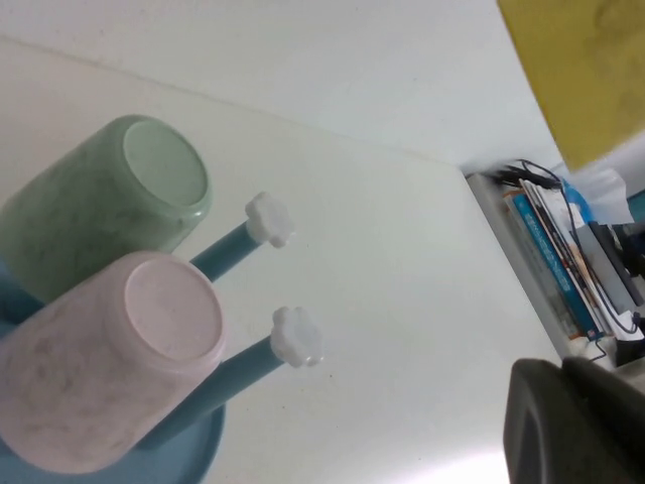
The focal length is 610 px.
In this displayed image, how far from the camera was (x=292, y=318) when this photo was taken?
0.32 m

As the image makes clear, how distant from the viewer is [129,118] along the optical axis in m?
0.30

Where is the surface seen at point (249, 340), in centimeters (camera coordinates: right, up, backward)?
(-5.6, -7.4, -49.5)

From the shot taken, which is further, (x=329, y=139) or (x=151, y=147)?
(x=329, y=139)

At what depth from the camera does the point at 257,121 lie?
683 millimetres

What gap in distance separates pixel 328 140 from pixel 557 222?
14.32 inches

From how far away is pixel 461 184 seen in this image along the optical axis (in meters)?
0.98

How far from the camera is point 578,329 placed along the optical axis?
2.808 feet

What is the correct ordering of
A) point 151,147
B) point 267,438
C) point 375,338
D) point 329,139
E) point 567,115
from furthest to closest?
point 329,139, point 375,338, point 267,438, point 151,147, point 567,115

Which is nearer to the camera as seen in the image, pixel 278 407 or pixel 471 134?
pixel 278 407

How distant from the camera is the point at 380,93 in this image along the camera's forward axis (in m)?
0.71

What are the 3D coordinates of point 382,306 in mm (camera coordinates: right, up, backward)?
(70, -62, -670)

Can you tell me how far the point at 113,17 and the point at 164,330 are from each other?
337 mm

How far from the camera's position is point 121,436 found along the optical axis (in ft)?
0.88

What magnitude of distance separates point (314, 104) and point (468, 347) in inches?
13.81

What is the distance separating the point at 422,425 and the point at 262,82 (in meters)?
0.38

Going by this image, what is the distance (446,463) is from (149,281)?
1.455ft

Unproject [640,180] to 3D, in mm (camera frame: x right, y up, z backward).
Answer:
(656, 141, -1253)

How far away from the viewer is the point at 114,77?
545 mm

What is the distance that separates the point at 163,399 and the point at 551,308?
29.25 inches

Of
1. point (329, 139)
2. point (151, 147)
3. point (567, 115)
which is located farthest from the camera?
point (329, 139)

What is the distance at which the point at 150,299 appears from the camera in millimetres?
247
